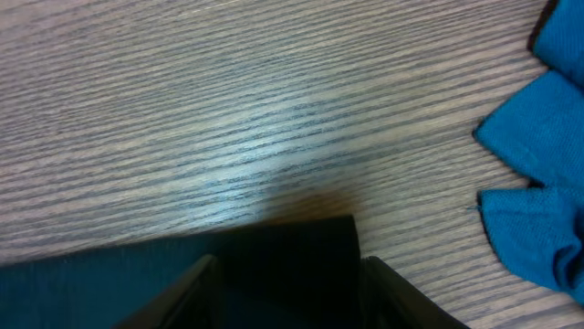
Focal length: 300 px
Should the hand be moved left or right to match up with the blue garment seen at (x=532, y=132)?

right

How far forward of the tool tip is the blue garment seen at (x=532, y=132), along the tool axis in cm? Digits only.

4.8

